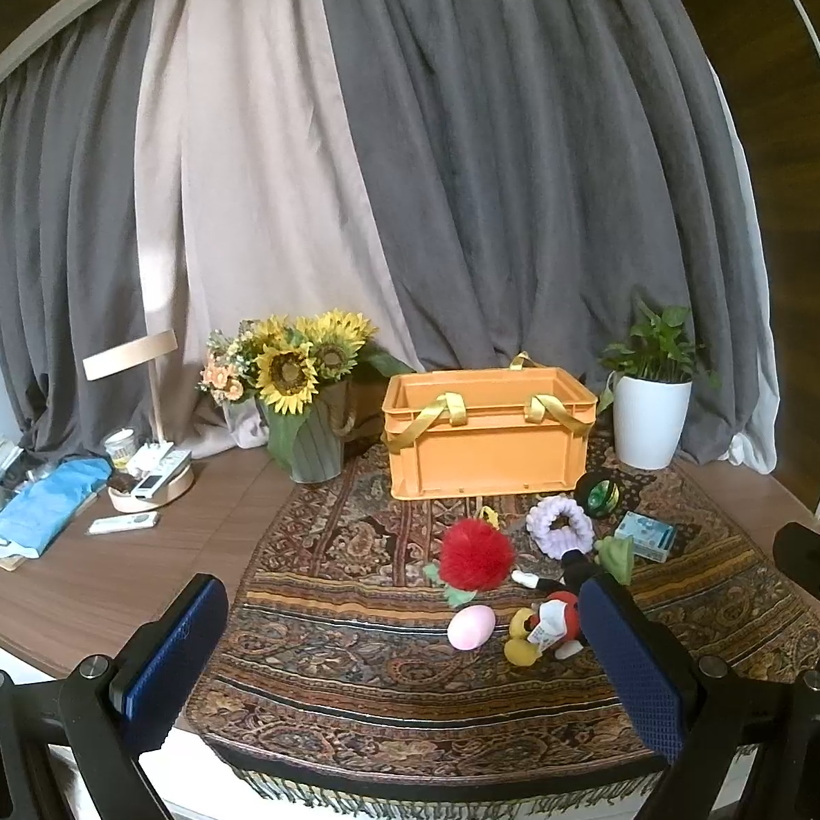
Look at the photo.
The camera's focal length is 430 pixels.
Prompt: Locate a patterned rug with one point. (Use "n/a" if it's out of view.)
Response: [353, 650]

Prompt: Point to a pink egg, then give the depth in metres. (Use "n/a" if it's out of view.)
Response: [469, 627], 0.362 m

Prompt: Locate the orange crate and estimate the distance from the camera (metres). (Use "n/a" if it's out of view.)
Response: [488, 436], 0.569 m

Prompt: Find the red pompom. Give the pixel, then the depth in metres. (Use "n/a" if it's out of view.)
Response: [475, 553], 0.412 m

